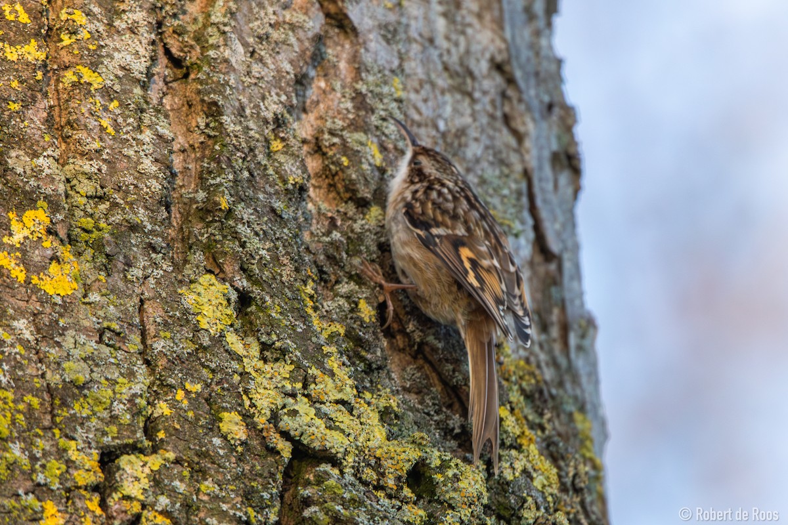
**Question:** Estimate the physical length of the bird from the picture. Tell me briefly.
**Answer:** Roughly 12.2 centimetres.

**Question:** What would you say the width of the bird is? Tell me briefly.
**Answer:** It's about 4.5 centimetres across.

